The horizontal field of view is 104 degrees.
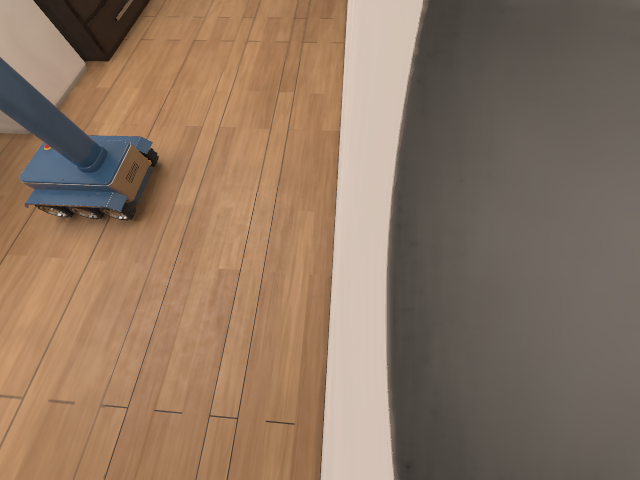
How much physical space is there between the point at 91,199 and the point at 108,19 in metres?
1.988

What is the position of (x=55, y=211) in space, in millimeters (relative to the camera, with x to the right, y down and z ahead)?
(-1602, -173, 1521)

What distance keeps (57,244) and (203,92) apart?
1494 mm

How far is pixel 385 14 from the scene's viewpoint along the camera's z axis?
0.027 m

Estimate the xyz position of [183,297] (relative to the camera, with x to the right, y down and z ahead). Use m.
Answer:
(-0.745, 0.314, 1.370)

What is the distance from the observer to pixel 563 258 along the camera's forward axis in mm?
92

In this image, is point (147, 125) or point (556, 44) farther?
point (147, 125)

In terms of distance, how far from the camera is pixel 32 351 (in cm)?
127.6

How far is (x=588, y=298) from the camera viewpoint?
0.082m

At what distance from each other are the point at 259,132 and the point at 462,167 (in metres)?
1.930

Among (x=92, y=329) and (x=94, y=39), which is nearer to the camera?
(x=92, y=329)

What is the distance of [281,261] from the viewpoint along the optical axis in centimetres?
144.2

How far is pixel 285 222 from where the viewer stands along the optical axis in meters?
1.546

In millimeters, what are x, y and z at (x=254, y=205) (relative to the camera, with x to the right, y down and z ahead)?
(-418, -220, 1602)

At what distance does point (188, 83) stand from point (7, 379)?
222.9 centimetres

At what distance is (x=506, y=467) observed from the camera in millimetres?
114

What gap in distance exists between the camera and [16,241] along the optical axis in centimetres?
153.8

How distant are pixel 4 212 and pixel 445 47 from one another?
2575 mm

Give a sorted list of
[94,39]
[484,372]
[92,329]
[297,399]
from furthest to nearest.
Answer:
1. [94,39]
2. [92,329]
3. [297,399]
4. [484,372]

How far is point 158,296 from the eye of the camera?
137.6 centimetres

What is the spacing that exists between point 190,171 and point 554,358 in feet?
6.476

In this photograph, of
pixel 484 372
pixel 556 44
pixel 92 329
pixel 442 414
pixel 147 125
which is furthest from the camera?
pixel 147 125
